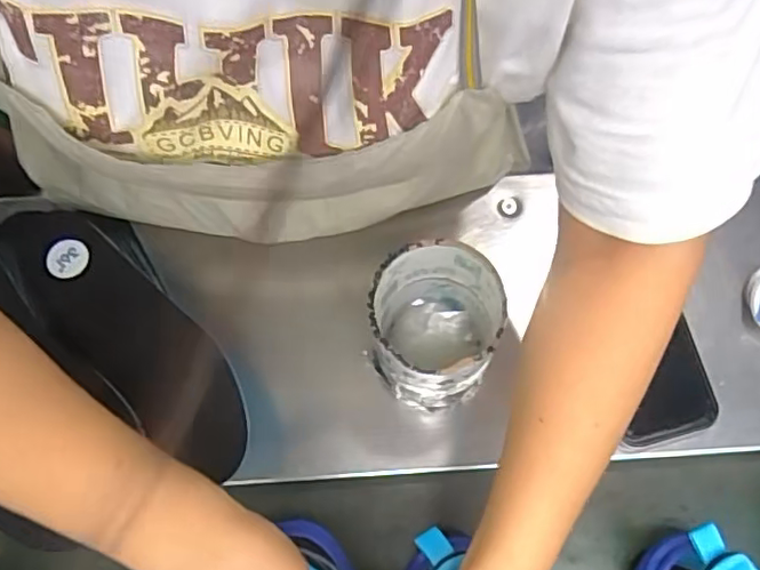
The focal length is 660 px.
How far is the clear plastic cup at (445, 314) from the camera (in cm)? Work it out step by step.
Edges: (434, 239), (434, 409)
Real size ~ 11.5 cm
Size in pixels = 409 - 239 = 170 px
Depth = focal length * real size / size in pixels = 660 * 11.5 / 170 = 44.6 cm
